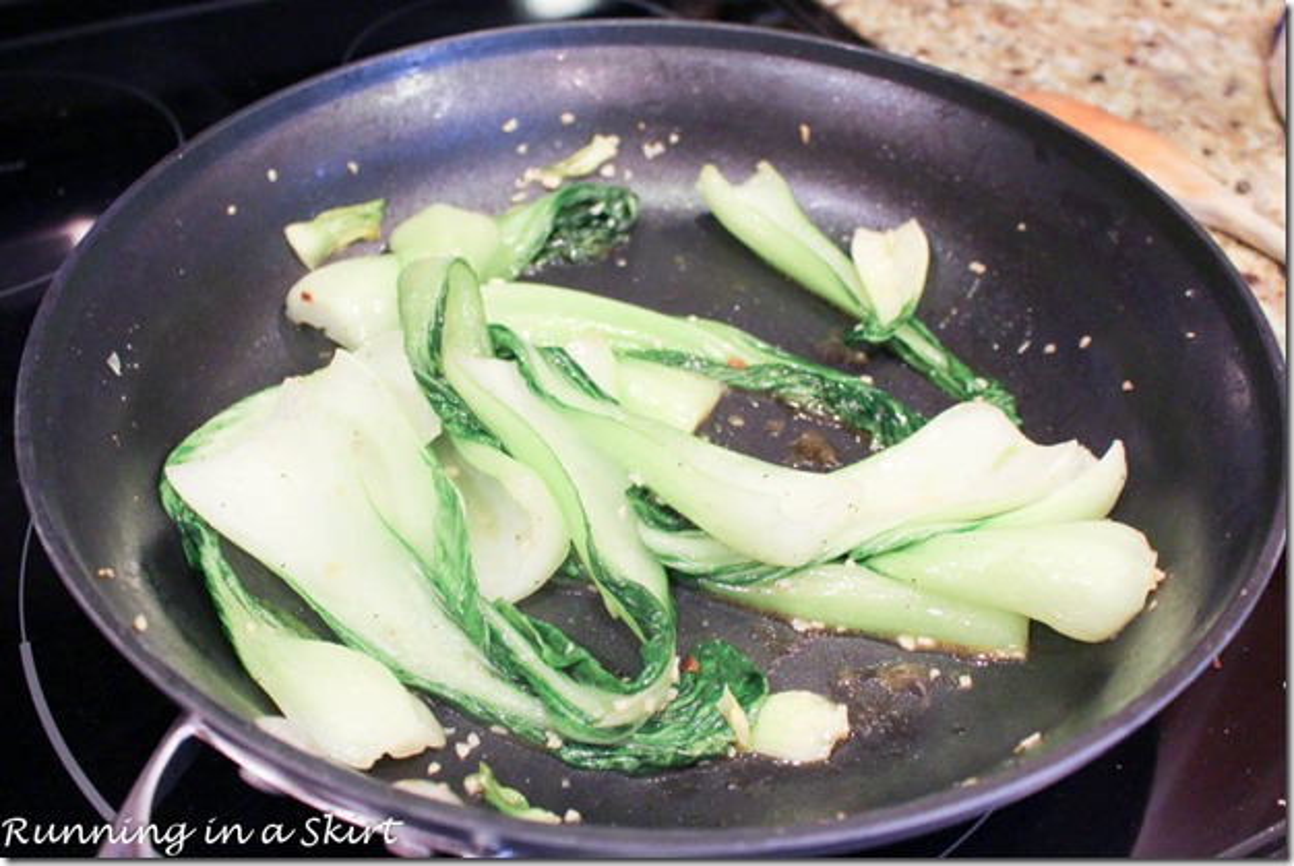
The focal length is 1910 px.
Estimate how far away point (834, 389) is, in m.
0.460
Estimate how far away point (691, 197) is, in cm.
51.8
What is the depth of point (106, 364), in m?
0.423
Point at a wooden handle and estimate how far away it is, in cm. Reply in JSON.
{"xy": [1166, 170], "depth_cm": 51.0}
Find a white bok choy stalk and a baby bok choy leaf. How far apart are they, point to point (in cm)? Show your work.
White bok choy stalk: at (399, 573), depth ≈ 40.0 cm
Baby bok choy leaf: at (844, 497), depth ≈ 41.3 cm
Difference in the image plane ≈ 9.6 cm
Depth difference = 41.3 - 40.0 = 1.3 cm
Total distance = sqrt(difference in the image plane^2 + depth difference^2) = sqrt(9.6^2 + 1.3^2) = 9.7 cm
